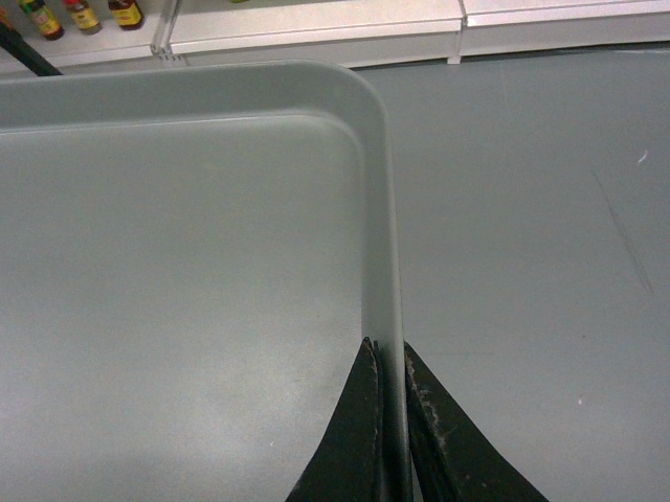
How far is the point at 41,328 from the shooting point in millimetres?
115

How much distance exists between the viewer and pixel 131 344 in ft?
0.36

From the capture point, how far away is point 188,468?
3.75 inches

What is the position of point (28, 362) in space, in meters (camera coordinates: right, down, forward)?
(-0.083, 0.028, 0.110)

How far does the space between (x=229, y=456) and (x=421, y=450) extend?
0.05 meters

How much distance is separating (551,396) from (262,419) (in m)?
0.85

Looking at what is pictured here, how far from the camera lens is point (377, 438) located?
0.08m

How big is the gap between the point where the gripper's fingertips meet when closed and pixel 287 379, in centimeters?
2.4

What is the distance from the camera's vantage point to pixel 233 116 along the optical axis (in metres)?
0.15

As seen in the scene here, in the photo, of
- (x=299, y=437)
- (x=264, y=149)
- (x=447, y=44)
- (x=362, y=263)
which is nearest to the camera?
(x=299, y=437)

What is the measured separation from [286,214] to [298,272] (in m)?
0.02

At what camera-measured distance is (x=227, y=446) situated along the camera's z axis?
0.10 metres

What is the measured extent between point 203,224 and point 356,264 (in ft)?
0.16

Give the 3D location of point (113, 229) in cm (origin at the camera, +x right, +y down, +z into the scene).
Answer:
(-7.1, -0.9, 13.0)

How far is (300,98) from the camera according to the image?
138 mm

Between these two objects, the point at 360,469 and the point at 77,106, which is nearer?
the point at 360,469

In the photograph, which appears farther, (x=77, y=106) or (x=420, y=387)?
(x=77, y=106)

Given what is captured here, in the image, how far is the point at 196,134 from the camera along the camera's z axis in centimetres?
14.7

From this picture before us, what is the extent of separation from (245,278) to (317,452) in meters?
0.06

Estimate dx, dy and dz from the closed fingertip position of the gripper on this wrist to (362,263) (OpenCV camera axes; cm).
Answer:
(-0.3, -2.2, 1.6)

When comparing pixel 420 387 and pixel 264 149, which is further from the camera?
pixel 264 149

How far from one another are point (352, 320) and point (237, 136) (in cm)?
7.9

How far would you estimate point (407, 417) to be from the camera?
7.7 cm

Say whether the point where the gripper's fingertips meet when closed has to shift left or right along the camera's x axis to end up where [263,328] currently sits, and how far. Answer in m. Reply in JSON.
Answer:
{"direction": "left", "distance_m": 0.030}

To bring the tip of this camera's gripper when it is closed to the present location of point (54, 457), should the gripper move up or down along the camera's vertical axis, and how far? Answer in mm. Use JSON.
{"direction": "down", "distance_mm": 25}

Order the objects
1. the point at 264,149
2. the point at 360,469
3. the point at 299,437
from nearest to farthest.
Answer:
the point at 360,469, the point at 299,437, the point at 264,149

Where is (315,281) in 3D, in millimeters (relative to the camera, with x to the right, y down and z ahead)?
(-7, 7, 116)
